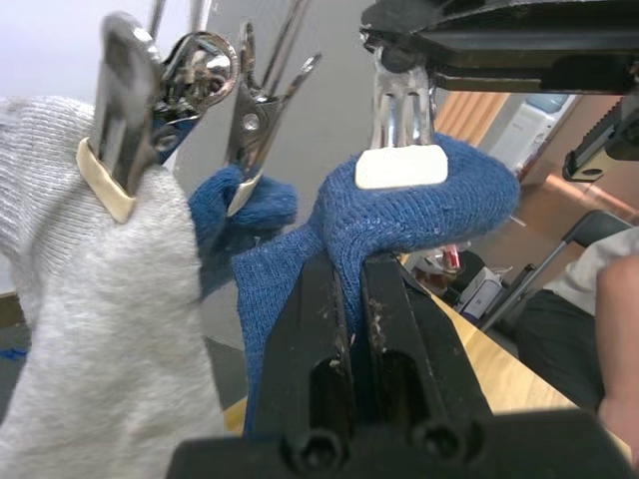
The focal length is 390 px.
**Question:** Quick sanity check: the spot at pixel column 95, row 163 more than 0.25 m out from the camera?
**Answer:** No

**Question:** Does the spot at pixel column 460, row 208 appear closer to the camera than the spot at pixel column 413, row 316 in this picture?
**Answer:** No

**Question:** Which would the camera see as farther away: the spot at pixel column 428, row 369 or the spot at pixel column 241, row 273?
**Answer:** The spot at pixel column 241, row 273

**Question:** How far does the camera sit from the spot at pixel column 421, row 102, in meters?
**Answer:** 0.111 m

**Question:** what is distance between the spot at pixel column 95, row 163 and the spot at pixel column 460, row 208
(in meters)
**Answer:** 0.105 m

